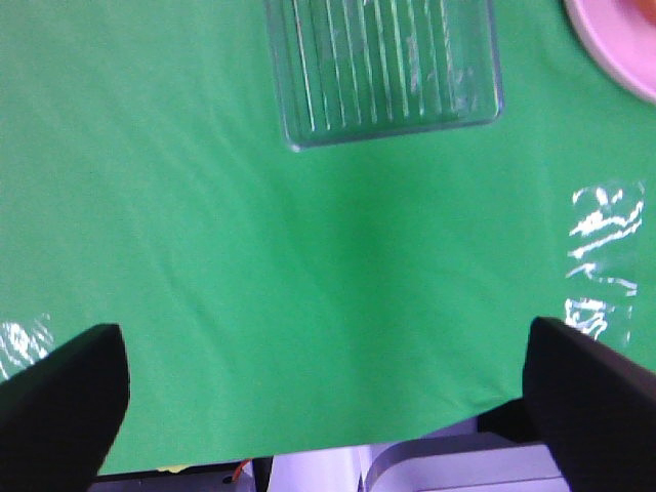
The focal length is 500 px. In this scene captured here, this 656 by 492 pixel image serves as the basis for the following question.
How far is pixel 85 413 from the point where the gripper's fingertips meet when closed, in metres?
0.052

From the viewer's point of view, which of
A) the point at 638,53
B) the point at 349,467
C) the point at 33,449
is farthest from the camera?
the point at 349,467

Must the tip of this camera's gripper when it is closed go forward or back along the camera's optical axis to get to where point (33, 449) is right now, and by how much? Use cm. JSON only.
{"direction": "back", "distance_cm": 3.7}

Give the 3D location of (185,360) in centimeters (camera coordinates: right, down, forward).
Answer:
(-10.0, 9.8, 36.2)

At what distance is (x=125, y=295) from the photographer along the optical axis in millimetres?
359

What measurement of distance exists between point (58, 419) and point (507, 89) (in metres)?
0.330

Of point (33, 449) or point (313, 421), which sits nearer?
point (33, 449)

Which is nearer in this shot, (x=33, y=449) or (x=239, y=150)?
(x=33, y=449)

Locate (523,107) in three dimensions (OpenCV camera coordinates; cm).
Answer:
(13.3, -7.9, 34.5)

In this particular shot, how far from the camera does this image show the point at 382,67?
0.343 m

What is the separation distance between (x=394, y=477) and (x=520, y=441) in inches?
3.64

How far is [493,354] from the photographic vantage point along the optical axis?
0.359 m

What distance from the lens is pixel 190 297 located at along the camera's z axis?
1.176ft

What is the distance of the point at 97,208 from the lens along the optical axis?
0.355 meters

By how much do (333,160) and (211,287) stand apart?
0.124m

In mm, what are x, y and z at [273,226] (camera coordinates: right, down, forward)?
(-37, 2, 354)

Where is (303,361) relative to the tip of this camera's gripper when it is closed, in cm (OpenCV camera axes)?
(-1.6, 6.7, 24.0)

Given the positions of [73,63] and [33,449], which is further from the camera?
[73,63]

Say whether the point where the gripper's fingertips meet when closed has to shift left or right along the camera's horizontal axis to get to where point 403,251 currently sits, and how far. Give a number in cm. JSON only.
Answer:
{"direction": "right", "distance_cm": 5.4}

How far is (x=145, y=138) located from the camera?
350 millimetres

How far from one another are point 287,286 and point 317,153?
3.77 inches

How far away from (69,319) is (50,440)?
304mm

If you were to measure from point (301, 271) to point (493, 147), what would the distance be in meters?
0.157

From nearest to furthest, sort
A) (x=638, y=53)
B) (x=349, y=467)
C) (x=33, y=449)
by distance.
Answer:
(x=33, y=449) → (x=638, y=53) → (x=349, y=467)

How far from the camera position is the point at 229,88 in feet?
1.138

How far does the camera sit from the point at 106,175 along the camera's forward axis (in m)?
0.353

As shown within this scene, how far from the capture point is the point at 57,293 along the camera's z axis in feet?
1.180
